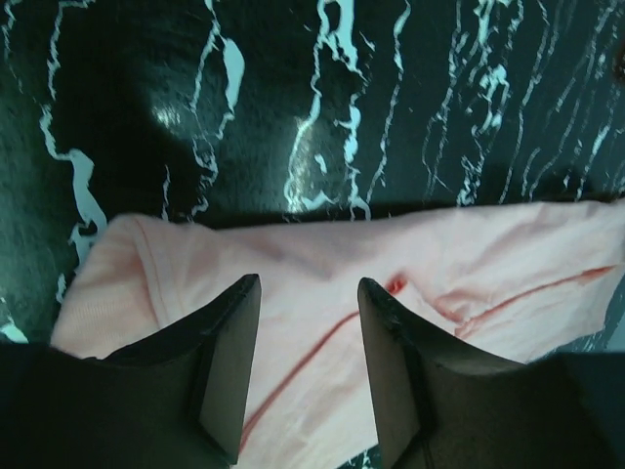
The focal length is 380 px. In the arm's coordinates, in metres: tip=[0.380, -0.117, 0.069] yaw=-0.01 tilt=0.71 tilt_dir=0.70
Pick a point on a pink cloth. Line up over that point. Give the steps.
Pink cloth: at (520, 278)
Spot straight below the gripper: (252, 240)
Gap right in the picture ~ 0.277 m
Gap up in the picture ~ -0.108 m
Picture right, in the arm's axes = (cos(yaw), sin(yaw)) = (cos(-0.01), sin(-0.01)) = (1.000, -0.010)
Picture up, in the arm's axes = (-sin(yaw), cos(yaw)) = (0.010, 1.000)
Move = gap right * picture right + gap up * picture up = 0.277 * (1.000, -0.010) + (-0.108) * (0.010, 1.000) = (0.276, -0.111) m
New position = tip + move = (0.380, -0.117) + (0.276, -0.111) = (0.656, -0.228) m
Length of the move = sqrt(0.276**2 + (-0.111)**2) = 0.297 m
Lined up before the move (within 0.02 m)? 0.297 >= 0.02, so no
